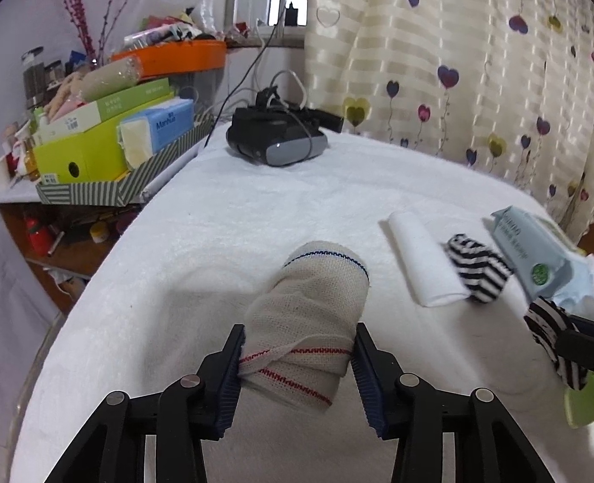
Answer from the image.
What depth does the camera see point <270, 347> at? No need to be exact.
3 inches.
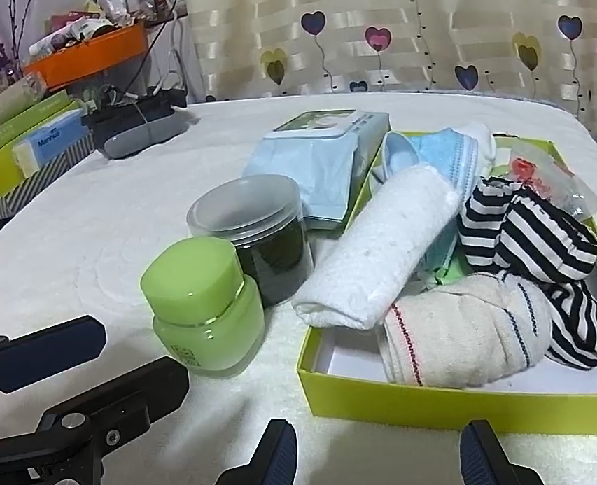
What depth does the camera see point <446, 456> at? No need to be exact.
6 inches.
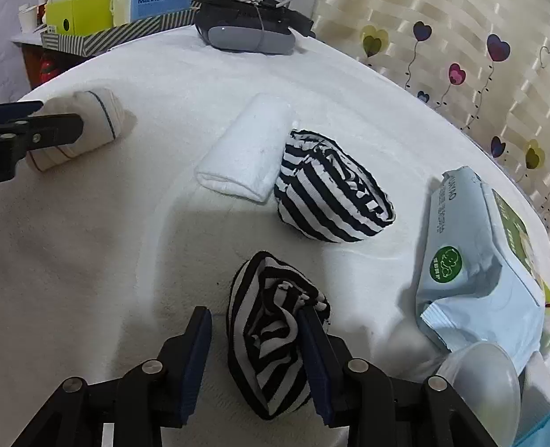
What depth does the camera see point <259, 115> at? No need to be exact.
7 inches.
